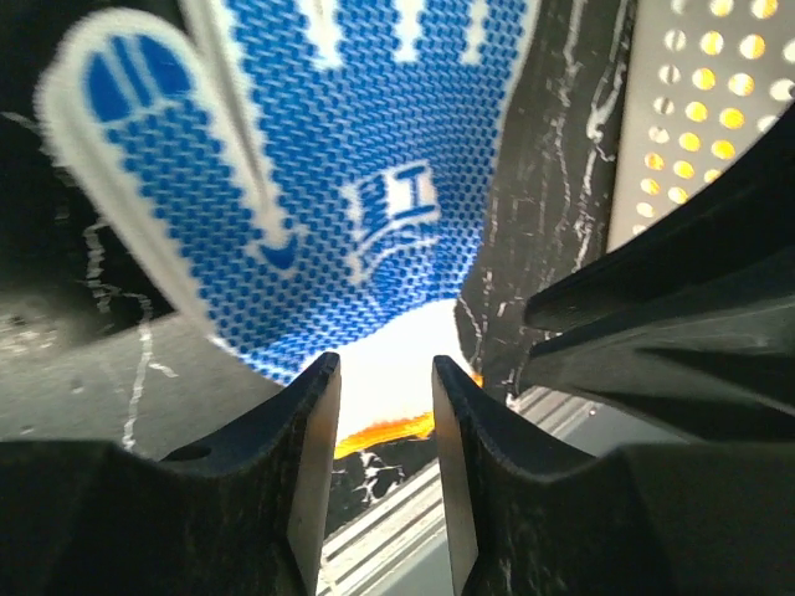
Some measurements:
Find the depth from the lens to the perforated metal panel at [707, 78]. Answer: Roughly 21.4 centimeters from the viewpoint.
